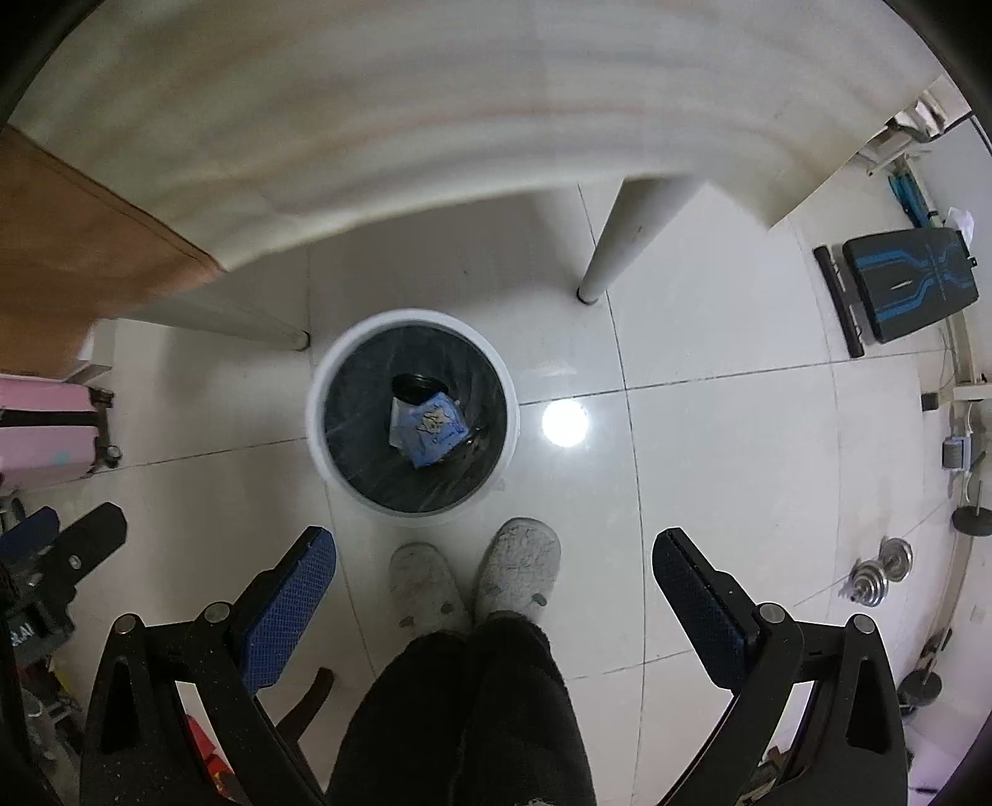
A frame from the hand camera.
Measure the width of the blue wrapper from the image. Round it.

I'd say 4 inches.

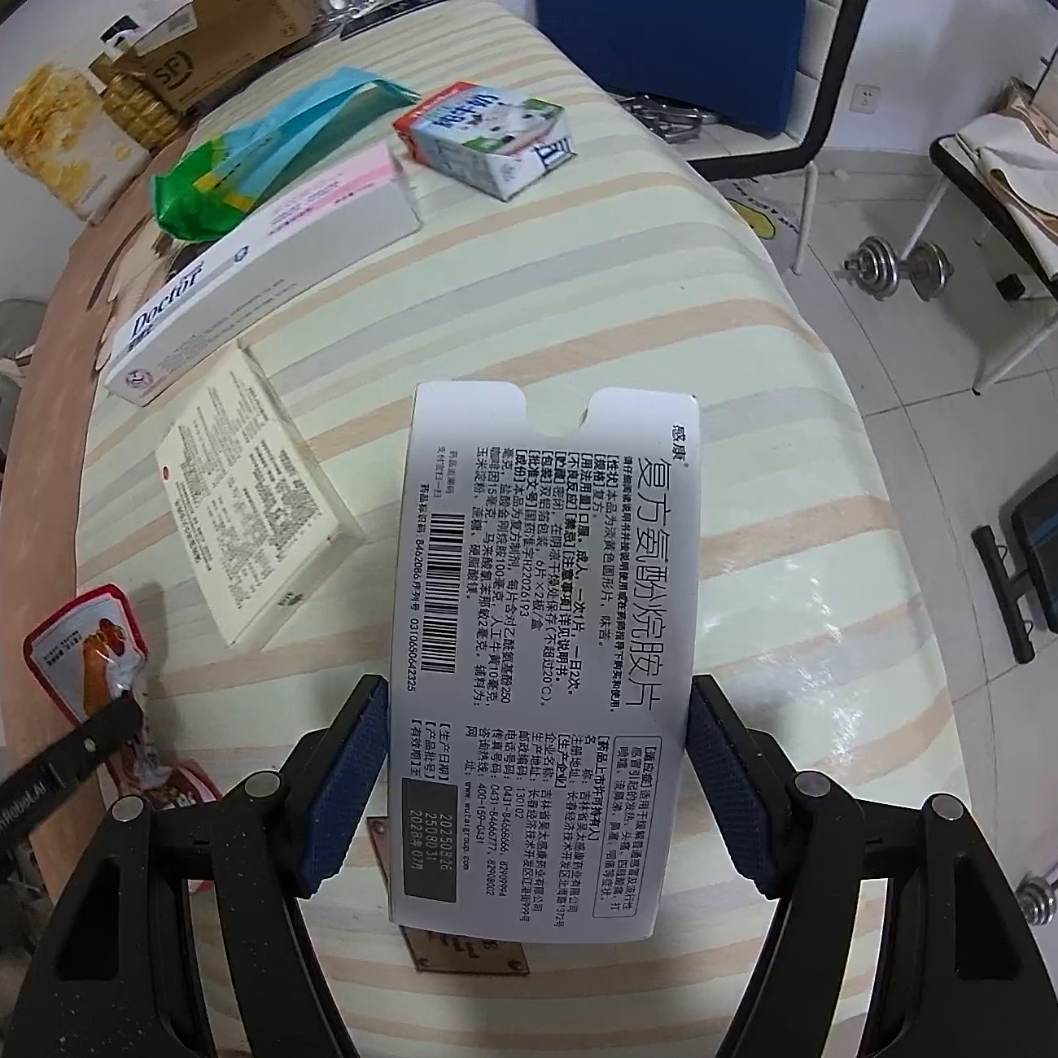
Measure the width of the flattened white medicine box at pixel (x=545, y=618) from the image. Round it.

I'd say 3 inches.

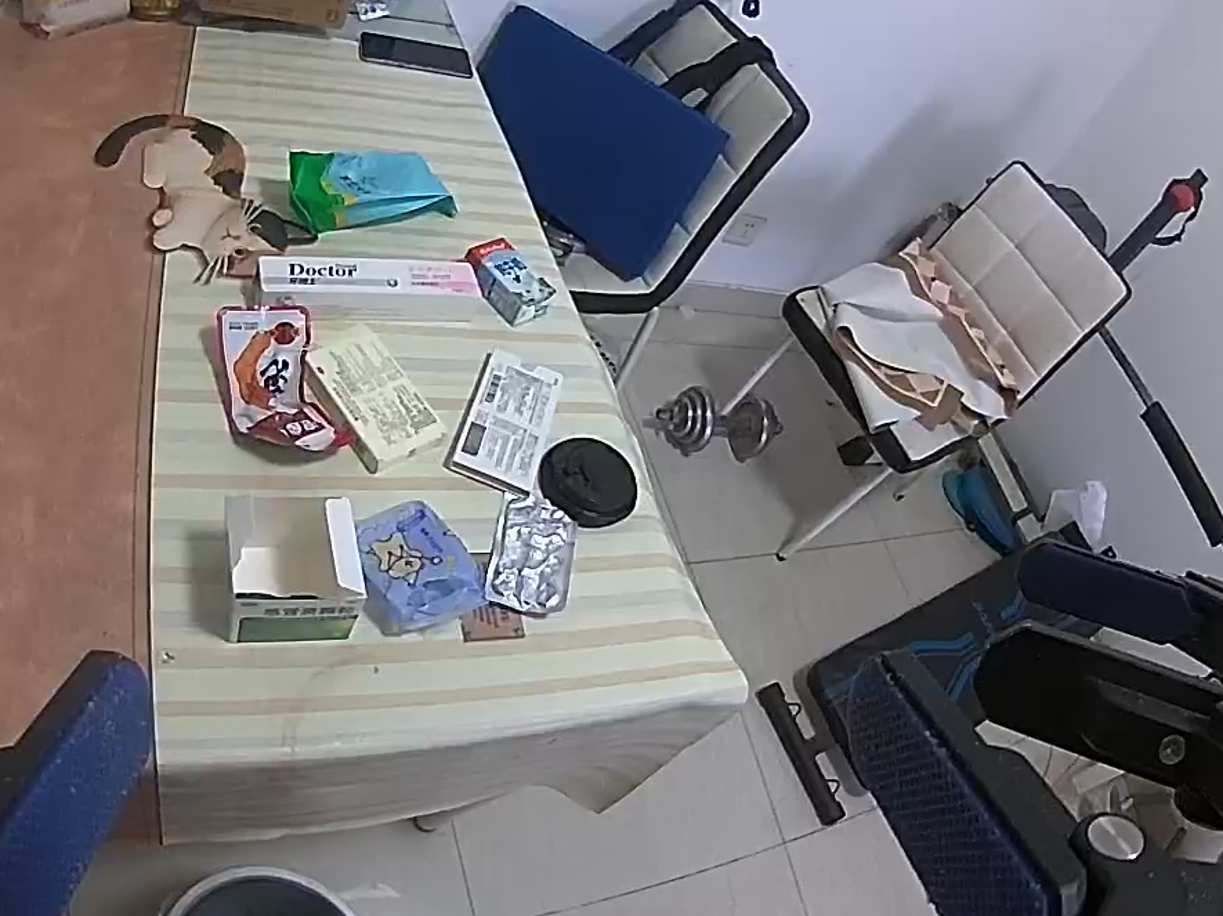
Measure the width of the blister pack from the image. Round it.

I'd say 3 inches.

